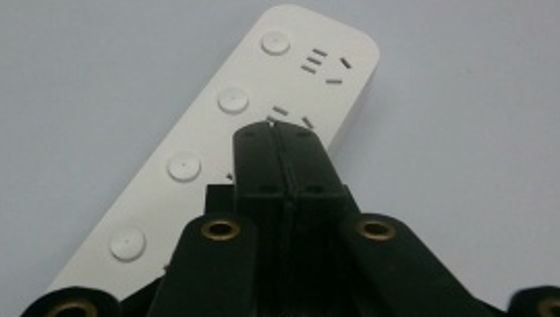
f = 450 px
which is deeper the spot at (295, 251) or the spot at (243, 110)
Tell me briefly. It's the spot at (243, 110).
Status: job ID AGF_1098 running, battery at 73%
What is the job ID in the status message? AGF_1098
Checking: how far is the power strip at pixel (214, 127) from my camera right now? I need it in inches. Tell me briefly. Approximately 8.3 inches.
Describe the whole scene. A white power strip with round buttons and slotted sockets lies diagonally on a plain pale grey surface. A black gripper with brass-coloured rings at its joints reaches in from the bottom, with its jaws closed and covering part of the strip.
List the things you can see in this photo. a white power strip, a black gripper
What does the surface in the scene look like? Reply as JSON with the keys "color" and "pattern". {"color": "pale grey", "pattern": "plain"}
